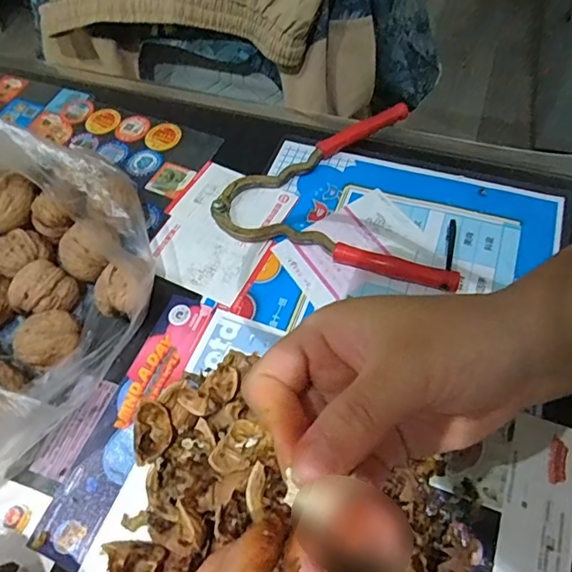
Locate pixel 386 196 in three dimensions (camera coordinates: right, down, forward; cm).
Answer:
(7.4, -6.6, 36.2)

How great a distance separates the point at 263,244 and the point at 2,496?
208 millimetres

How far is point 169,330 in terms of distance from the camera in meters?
0.323

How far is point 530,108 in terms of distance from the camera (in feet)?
4.683

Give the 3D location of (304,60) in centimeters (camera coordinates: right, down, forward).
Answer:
(2.3, -28.0, 59.8)

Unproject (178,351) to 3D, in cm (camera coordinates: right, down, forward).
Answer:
(-6.6, 3.9, 31.5)

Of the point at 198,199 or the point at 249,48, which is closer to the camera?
the point at 198,199

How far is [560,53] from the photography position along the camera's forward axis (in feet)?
3.971

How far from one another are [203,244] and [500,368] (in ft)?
0.766

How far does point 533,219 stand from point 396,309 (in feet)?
0.690

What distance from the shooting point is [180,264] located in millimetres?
346

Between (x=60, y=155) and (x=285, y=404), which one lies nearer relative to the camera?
(x=285, y=404)

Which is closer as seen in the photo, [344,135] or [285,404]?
[285,404]

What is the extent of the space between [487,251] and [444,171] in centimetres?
7.6

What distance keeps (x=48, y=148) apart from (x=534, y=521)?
1.184ft

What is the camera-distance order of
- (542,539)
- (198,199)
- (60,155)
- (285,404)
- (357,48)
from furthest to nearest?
1. (357,48)
2. (198,199)
3. (60,155)
4. (542,539)
5. (285,404)

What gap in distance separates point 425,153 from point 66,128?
0.307 metres

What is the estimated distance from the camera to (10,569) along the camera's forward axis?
0.864 feet

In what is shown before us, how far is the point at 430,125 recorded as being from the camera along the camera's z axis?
1457 mm

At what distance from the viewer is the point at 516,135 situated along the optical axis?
1530mm

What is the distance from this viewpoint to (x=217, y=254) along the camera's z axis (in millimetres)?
349

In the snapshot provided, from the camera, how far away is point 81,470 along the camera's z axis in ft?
0.931

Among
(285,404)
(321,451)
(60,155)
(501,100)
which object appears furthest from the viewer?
(501,100)
